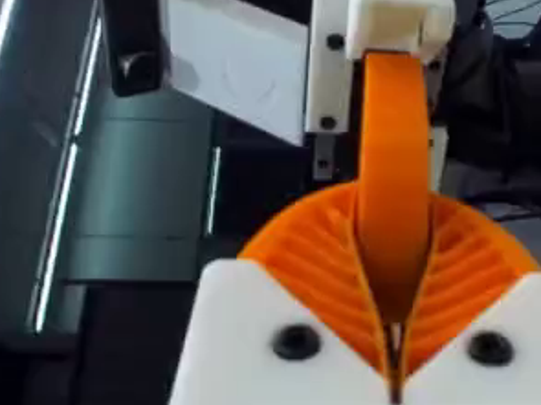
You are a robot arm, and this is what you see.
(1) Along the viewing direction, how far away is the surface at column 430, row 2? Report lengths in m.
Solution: 0.220 metres
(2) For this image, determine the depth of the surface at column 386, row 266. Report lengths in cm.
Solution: 17.1 centimetres
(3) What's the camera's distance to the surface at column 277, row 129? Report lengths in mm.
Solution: 334 millimetres
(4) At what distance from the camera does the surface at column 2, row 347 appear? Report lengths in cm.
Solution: 232.4 centimetres
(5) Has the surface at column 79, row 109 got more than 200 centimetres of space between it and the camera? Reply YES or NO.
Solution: YES
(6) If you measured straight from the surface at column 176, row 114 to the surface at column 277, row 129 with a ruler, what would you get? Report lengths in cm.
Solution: 286.2 centimetres
